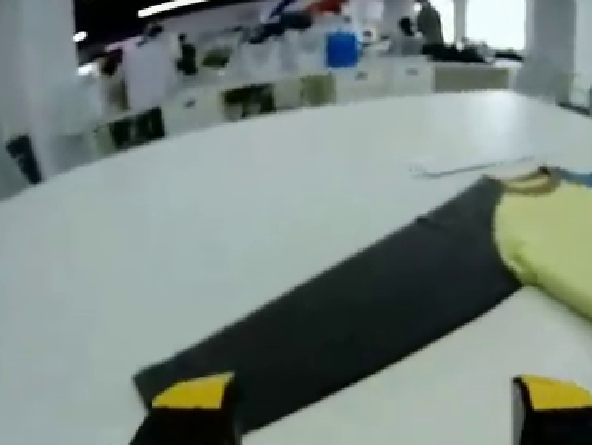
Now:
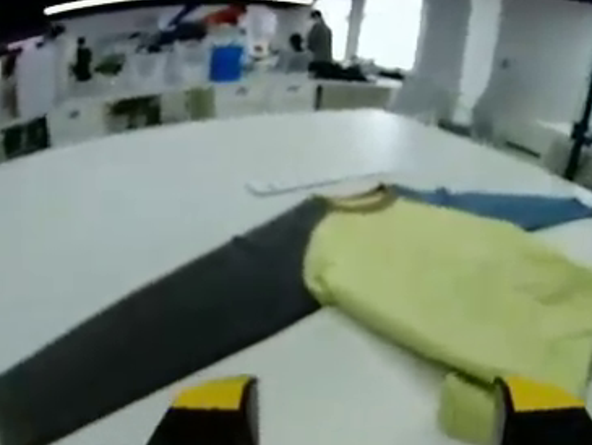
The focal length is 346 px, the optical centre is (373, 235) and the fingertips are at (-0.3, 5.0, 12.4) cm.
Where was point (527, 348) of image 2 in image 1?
out of view
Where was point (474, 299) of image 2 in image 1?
out of view
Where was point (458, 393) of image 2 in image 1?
out of view
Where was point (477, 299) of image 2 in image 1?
out of view
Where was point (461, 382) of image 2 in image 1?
out of view
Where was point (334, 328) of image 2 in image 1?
[537, 308]
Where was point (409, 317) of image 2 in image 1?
out of view
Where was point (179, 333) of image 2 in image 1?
[385, 314]
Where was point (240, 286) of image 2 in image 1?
[439, 266]
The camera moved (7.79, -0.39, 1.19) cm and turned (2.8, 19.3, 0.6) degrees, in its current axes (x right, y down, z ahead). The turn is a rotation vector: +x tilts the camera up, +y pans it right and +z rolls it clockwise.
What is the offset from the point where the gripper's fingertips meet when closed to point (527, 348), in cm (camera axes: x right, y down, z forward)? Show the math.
Match in image 1: out of view, so can't triangulate
Estimated depth ≈ 26.7 cm
Right of the camera ≈ 13.4 cm
Down from the camera ≈ 9.8 cm
From the fingertips = (right, down, depth) − fingertips = (13.4, 9.8, 26.7) − (-0.3, 5.0, 12.4) = (13.7, 4.8, 14.3) cm
Between the fingers? no
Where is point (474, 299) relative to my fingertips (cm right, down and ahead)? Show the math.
Match in image 1: out of view, so can't triangulate
Estimated depth ≈ 32.1 cm
Right of the camera ≈ 9.8 cm
Down from the camera ≈ 6.2 cm
From the fingertips = (right, down, depth) − fingertips = (9.8, 6.2, 32.1) − (-0.3, 5.0, 12.4) = (10.1, 1.2, 19.7) cm
Between the fingers? no
